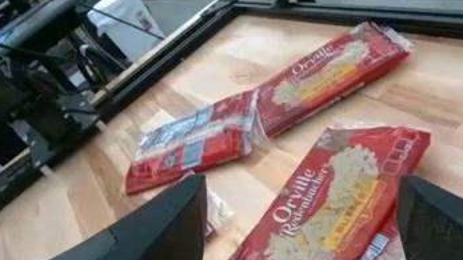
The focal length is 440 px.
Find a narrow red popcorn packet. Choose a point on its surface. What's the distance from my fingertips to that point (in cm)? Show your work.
Where the fingertips would meet: pixel (306, 195), depth ~ 10.9 cm
Narrow red popcorn packet: pixel (352, 60), depth ~ 45.8 cm
Forward = object depth - fingertip depth = 45.8 - 10.9 = 34.9 cm
Right of the fingertips ~ 8.2 cm
Down from the fingertips ~ -8.2 cm
Total distance = sqrt(forward**2 + right**2 + down**2) = sqrt(34.9**2 + 8.2**2 + (-8.2)**2) = 36.8 cm
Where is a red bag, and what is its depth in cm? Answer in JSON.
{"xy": [207, 139], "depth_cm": 48.8}
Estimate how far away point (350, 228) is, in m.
0.29
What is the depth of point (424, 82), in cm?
40.2
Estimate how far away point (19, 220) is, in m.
0.61
